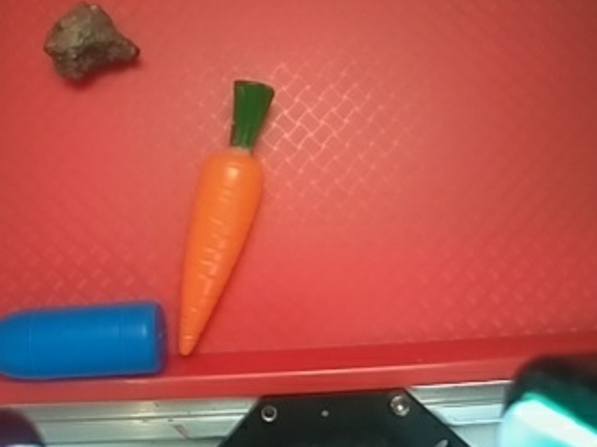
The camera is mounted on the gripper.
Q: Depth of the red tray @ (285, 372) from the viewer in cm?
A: 26.8 cm
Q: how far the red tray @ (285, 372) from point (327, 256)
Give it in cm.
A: 6.0 cm
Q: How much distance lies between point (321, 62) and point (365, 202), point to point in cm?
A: 7.6 cm
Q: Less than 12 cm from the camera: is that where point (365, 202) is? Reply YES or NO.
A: NO
